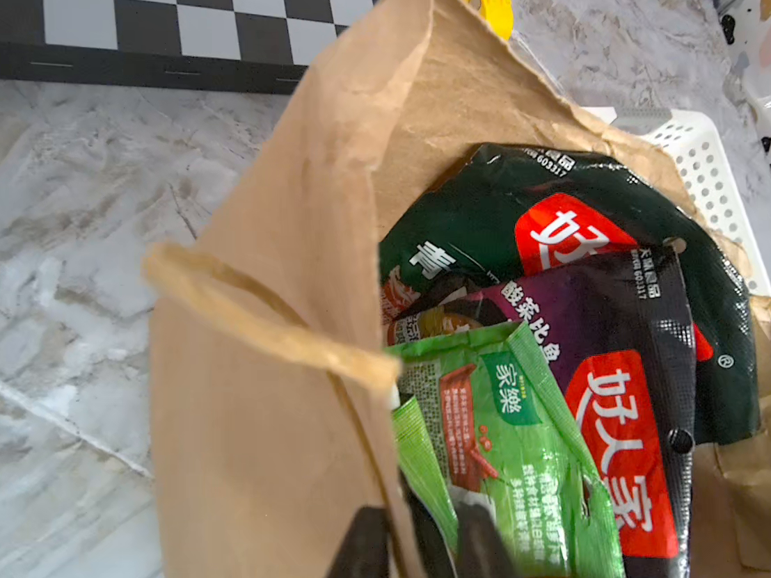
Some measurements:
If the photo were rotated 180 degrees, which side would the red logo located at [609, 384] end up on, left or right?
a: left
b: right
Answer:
a
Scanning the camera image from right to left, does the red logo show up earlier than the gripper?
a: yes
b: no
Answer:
a
